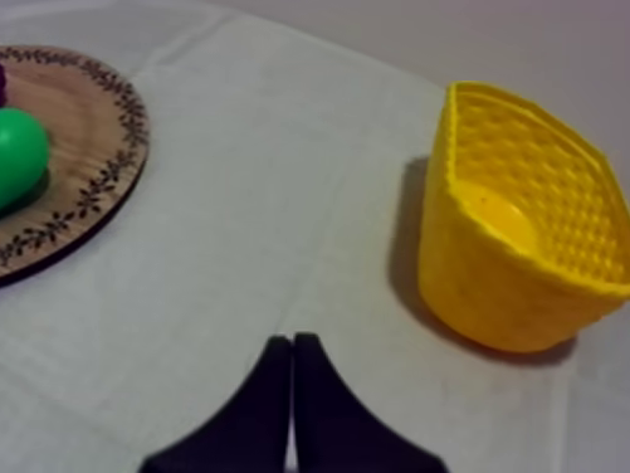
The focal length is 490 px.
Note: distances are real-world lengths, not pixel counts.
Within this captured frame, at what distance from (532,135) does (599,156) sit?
2.69 inches

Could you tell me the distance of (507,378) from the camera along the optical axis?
329mm

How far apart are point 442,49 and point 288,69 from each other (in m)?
0.211

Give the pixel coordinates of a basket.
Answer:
[522, 239]

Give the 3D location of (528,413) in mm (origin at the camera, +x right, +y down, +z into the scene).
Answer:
(154, 127, 312)

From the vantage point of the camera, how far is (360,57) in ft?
1.983

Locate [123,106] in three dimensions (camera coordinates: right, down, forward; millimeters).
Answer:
(-166, -113, 392)

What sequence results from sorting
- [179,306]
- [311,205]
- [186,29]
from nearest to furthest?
[179,306] → [311,205] → [186,29]

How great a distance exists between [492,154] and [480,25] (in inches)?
8.75

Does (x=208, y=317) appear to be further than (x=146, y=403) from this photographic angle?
Yes

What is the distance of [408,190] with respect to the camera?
0.441 m

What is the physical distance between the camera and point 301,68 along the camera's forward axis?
0.537 m

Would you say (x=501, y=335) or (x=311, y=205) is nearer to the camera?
(x=501, y=335)

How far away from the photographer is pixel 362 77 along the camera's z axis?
22.30 inches

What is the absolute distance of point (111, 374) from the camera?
9.86 inches

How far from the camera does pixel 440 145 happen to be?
0.340 m

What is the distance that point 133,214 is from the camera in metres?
0.331

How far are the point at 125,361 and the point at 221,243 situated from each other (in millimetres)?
113
